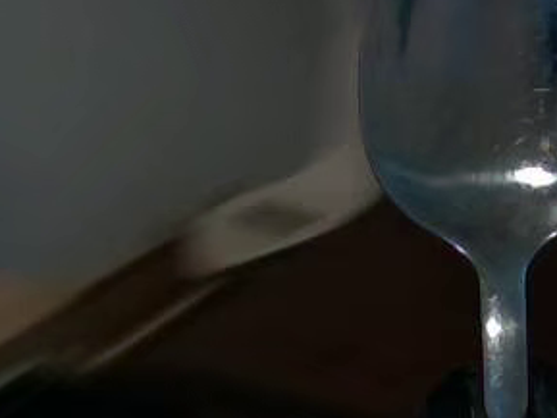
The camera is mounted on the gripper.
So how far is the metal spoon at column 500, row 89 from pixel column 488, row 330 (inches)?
1.4in
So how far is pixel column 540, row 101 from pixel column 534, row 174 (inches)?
0.4in
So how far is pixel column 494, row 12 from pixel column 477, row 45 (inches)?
0.2in
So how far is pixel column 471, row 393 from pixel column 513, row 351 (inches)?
0.3in
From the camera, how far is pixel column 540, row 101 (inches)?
4.3in
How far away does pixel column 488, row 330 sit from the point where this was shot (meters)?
0.102m
